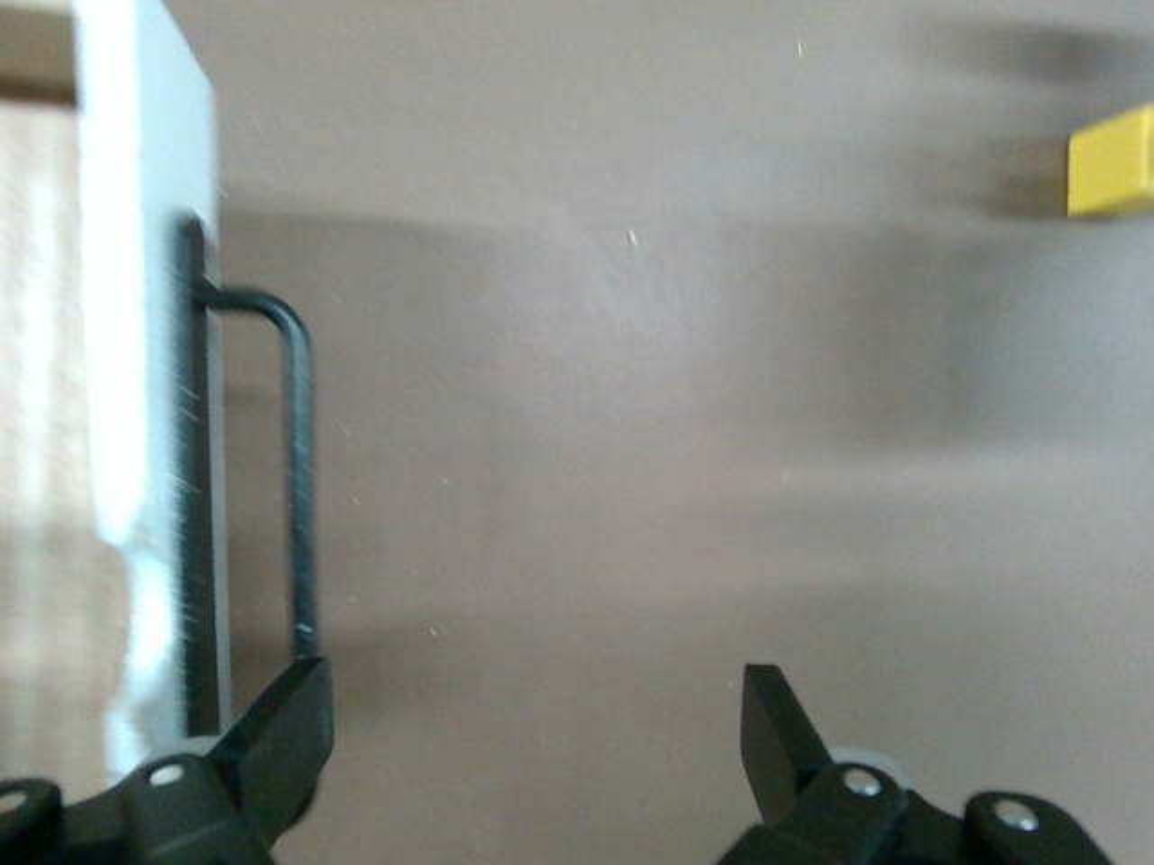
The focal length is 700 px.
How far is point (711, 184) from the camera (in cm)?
39.2
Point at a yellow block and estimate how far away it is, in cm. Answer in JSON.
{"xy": [1111, 152], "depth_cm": 42.5}
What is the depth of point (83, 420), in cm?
23.1
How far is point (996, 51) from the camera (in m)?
0.430
